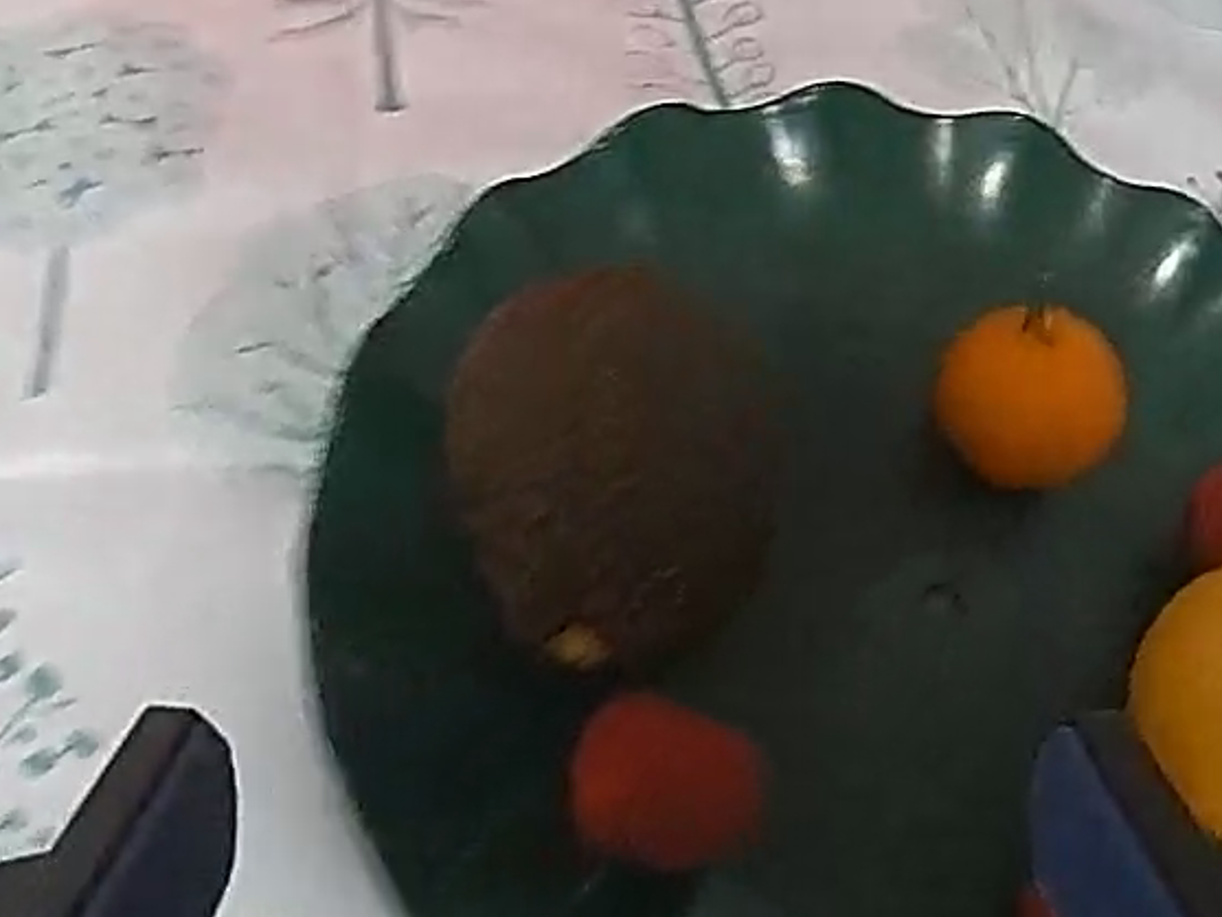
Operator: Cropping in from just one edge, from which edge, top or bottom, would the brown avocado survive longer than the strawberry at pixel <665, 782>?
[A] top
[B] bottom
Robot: B
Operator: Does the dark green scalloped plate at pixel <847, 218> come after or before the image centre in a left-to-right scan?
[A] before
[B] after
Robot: B
